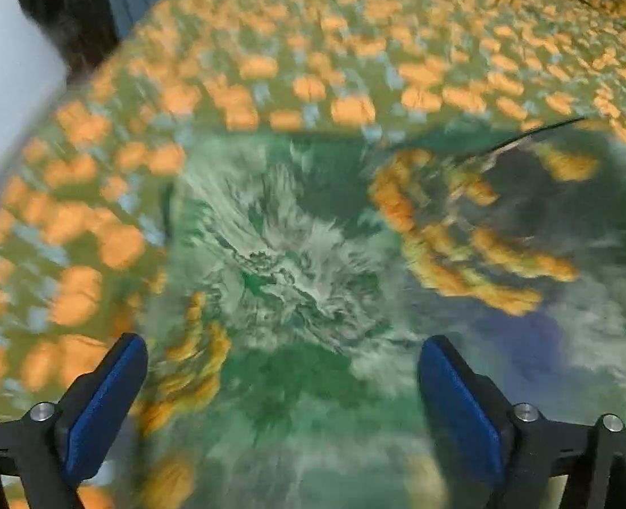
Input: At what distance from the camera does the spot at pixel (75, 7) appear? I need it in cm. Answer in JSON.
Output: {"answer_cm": 121.2}
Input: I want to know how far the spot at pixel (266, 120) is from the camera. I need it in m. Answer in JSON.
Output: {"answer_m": 0.305}
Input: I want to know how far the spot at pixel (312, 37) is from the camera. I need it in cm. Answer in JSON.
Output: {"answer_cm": 43.5}
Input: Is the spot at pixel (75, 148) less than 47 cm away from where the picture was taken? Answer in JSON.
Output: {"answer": true}
